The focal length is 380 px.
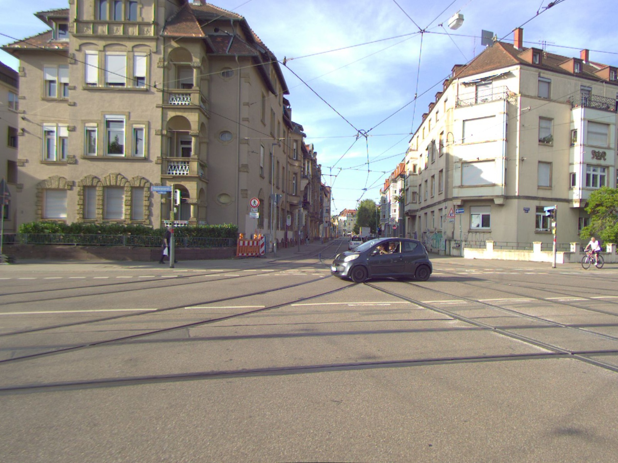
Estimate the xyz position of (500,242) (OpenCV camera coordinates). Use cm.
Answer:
(1492, 86, 2912)

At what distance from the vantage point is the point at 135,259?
17356mm

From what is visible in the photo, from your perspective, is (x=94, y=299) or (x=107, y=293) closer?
(x=94, y=299)

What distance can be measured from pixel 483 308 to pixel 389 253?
5.17 metres

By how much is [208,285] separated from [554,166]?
99.3 ft

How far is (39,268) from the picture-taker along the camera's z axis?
43.2ft

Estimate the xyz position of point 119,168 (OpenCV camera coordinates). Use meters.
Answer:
(-11.18, -3.59, 22.98)

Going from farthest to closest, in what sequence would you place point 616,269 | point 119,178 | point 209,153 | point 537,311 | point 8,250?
point 209,153 > point 119,178 > point 616,269 > point 8,250 > point 537,311

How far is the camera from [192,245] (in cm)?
2031

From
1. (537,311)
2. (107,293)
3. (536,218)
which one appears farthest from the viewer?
(536,218)

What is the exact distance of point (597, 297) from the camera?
9.25 metres

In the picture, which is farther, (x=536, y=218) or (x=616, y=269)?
(x=536, y=218)

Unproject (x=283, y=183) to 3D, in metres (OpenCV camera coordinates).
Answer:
(-2.66, -4.92, 40.46)

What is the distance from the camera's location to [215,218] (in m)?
24.8

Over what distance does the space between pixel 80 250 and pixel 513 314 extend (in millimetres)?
19035

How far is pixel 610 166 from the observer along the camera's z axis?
103 ft

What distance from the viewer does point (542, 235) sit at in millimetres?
29310

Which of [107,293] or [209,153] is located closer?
[107,293]

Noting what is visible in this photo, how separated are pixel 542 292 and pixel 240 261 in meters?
12.6

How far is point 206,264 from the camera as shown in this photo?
15.8 metres

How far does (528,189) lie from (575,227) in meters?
6.05

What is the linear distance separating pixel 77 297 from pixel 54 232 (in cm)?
1426

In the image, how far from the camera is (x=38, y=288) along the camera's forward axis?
8.88 m
